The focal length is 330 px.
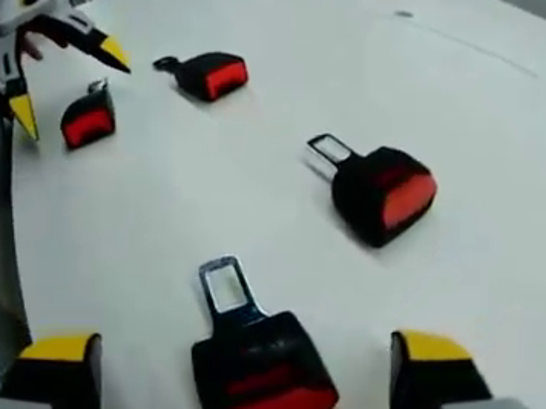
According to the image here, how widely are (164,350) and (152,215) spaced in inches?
3.58

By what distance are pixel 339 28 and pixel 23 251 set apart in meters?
0.46

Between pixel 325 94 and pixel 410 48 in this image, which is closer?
pixel 325 94

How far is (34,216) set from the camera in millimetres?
205

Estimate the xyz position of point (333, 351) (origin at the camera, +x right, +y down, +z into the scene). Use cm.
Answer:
(2.9, 6.7, 13.6)

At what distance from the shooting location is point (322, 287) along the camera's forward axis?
159 mm

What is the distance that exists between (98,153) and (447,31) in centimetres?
51.9

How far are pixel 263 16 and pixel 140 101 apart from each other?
0.30 m

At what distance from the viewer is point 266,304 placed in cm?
15.4

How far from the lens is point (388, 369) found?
5.00 inches

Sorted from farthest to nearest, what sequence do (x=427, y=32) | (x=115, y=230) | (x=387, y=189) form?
(x=427, y=32), (x=115, y=230), (x=387, y=189)

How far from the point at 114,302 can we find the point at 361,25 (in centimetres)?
47.1

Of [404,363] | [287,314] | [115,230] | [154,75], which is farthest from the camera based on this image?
[154,75]

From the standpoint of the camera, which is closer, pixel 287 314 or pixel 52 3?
pixel 287 314

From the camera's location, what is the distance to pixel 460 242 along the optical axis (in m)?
0.17

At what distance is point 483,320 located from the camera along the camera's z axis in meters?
0.14

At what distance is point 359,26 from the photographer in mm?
415

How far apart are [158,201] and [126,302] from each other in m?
0.07

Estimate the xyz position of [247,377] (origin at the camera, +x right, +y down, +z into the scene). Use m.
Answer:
(-0.007, 0.062, 0.105)

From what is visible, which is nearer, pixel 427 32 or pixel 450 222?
pixel 450 222

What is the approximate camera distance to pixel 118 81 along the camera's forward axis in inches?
13.91

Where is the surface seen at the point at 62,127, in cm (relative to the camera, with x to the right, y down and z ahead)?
(-19.1, -7.0, 24.5)

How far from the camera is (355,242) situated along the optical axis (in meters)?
0.17
